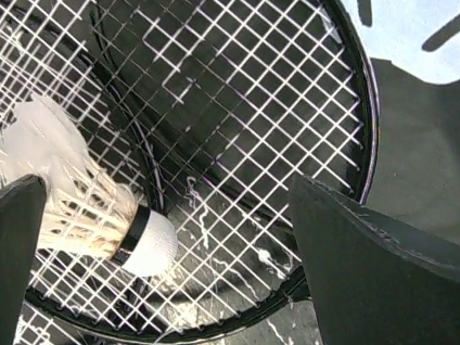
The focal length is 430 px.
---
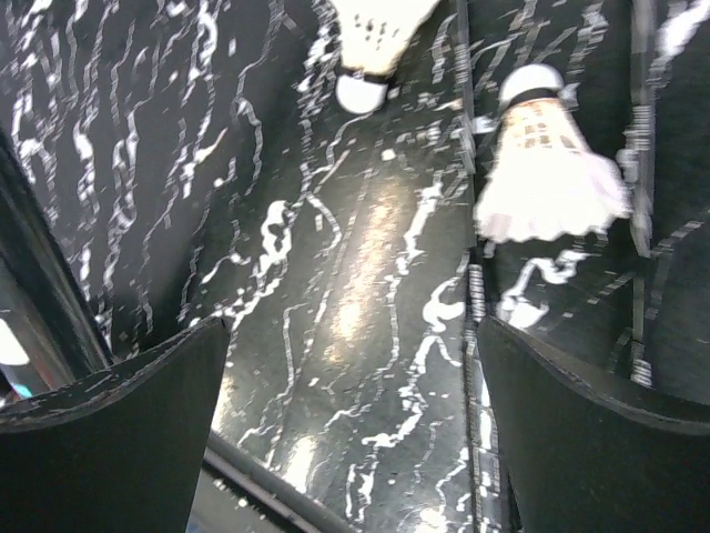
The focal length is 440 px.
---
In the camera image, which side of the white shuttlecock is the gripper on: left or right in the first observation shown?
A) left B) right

B

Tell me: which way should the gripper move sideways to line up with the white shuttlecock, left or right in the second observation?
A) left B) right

B

